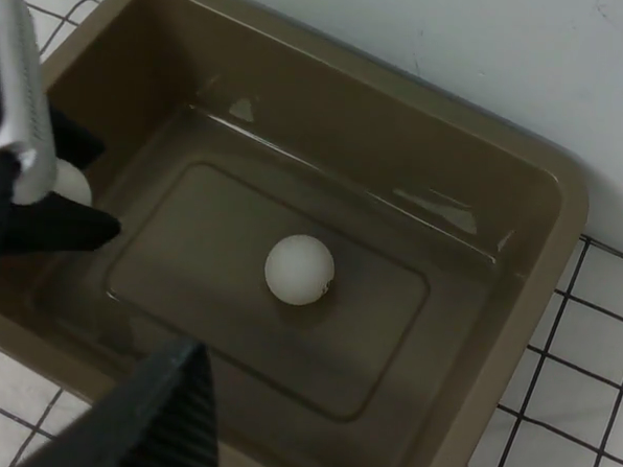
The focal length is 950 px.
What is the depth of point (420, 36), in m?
0.522
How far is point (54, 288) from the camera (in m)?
0.571
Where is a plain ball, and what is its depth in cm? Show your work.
Pixel: (299, 263)
Endpoints: (299, 235), (299, 305)
Apparent size = 305 - 235 = 70 px
Physical size ≈ 4.1 cm
Distance from the camera = focal length * physical size / apparent size = 950 * 4.1 / 70 = 55.6 cm
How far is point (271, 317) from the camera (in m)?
0.570
